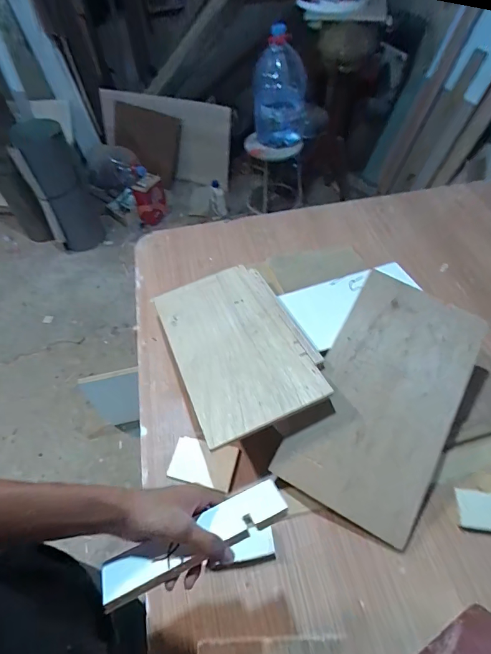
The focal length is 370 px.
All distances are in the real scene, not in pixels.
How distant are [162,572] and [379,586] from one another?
34.5cm

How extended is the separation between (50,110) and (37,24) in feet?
2.129

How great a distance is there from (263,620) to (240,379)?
1.146 ft

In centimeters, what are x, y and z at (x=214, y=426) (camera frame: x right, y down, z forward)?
(-4.9, 16.0, 59.6)

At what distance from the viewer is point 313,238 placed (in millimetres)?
1021

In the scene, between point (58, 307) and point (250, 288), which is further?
point (58, 307)

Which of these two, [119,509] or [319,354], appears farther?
[319,354]

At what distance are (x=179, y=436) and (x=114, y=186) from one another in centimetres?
204.9

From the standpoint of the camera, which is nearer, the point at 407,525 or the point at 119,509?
the point at 119,509

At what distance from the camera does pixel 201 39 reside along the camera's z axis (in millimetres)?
2339

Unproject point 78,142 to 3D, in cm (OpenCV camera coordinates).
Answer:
(-102.7, -113.0, 228.0)

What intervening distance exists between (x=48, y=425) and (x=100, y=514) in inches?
52.36

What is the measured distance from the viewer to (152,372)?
772 mm

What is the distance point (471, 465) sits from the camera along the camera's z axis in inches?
25.21

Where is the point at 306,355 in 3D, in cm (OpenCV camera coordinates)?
(11.0, 5.2, 66.8)

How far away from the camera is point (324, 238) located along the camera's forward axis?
1022 millimetres

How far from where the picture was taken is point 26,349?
5.592ft

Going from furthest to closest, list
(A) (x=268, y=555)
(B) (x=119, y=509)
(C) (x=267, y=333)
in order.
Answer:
(C) (x=267, y=333)
(A) (x=268, y=555)
(B) (x=119, y=509)

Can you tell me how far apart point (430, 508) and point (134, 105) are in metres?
2.359

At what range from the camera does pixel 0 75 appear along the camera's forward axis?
1810 millimetres

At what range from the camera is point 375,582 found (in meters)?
0.543

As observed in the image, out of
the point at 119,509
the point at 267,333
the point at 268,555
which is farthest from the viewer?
the point at 267,333

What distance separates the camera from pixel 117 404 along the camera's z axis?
151.6 cm
